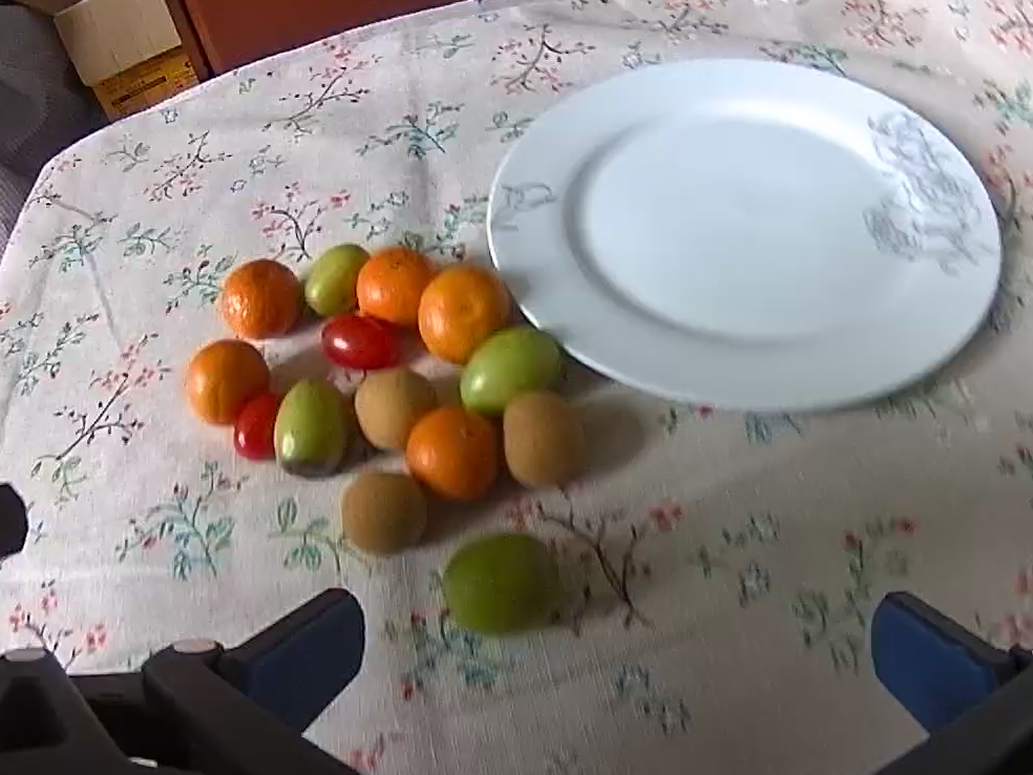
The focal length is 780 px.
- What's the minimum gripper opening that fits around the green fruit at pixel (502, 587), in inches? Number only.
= 1.2
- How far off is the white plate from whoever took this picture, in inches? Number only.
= 11.8
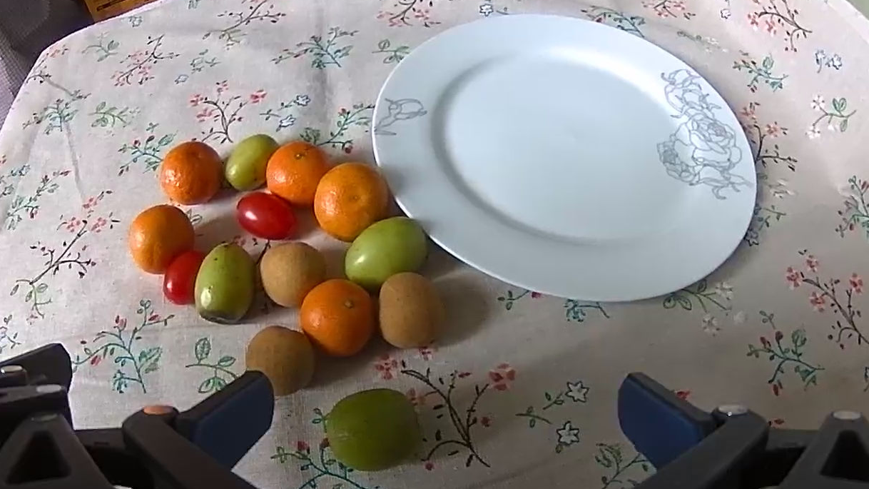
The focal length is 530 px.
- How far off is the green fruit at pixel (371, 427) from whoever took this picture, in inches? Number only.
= 6.6
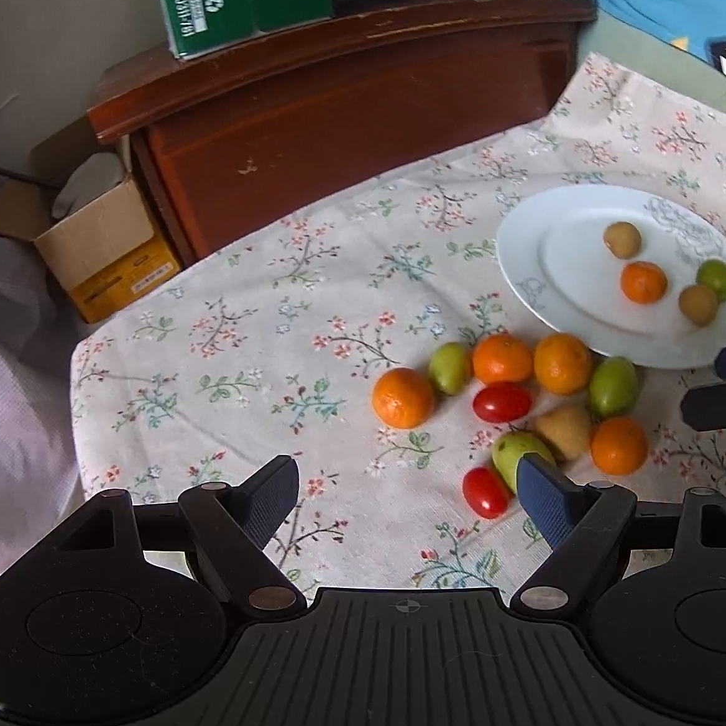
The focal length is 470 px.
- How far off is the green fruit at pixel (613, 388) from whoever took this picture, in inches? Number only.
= 8.8
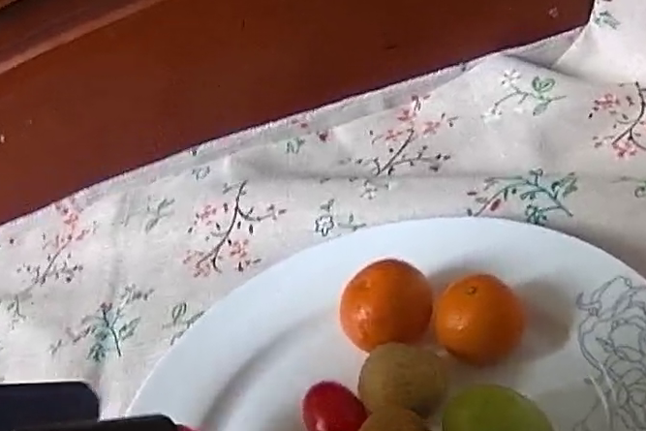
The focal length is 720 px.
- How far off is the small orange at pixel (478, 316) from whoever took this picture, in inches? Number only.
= 9.0
